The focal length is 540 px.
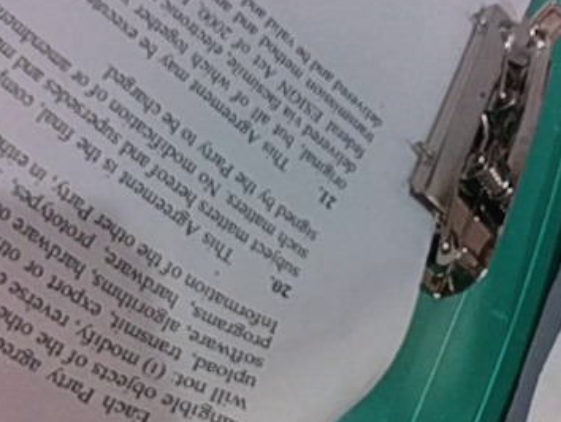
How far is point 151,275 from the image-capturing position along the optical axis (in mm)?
87

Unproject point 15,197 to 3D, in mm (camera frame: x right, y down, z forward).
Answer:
(-41, -2, 77)

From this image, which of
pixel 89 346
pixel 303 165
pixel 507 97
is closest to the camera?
pixel 89 346

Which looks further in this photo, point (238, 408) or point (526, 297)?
point (526, 297)

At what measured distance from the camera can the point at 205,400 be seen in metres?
0.089

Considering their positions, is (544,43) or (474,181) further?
(544,43)

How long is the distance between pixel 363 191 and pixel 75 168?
5.7 cm

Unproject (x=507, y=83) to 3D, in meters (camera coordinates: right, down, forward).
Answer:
(0.061, -0.035, 0.135)

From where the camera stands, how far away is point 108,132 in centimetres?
8.7

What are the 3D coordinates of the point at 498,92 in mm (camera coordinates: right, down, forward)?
(57, -32, 133)

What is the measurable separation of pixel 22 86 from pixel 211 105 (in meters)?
0.034

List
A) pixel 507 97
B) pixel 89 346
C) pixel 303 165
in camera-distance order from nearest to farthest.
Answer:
pixel 89 346
pixel 303 165
pixel 507 97

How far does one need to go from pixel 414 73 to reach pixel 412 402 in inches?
2.99

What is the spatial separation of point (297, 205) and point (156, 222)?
28mm

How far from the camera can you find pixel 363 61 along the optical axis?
0.115 m

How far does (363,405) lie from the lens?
0.107 metres

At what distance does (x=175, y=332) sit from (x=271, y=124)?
0.139 feet

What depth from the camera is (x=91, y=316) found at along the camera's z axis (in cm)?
8.1

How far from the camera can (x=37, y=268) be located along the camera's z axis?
7.8cm

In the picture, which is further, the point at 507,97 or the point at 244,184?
the point at 507,97

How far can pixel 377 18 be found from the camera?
0.120 metres

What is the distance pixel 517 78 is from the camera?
0.137 metres

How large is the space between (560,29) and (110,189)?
150mm
